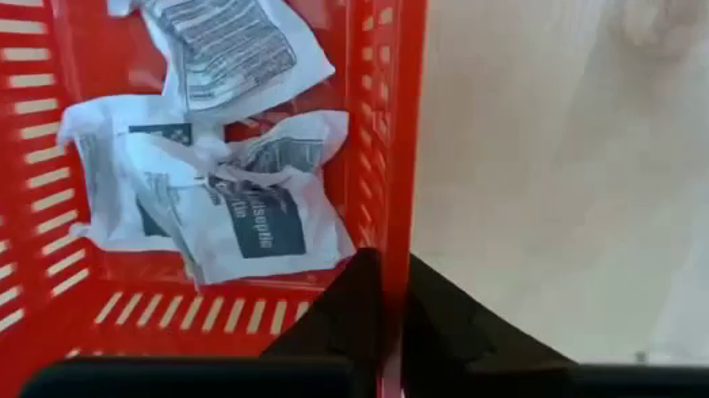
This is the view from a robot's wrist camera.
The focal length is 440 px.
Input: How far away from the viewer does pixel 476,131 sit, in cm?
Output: Its depth is about 14.3 centimeters.
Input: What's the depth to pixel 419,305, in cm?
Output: It's about 7.4 centimeters away.
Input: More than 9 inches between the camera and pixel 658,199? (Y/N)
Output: N
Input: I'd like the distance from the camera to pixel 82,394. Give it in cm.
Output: Close to 3.3 centimeters.
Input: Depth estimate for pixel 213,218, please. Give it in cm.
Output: 13.9 centimeters or so.
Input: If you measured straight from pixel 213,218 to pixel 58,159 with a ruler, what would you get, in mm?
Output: About 55 millimeters apart.
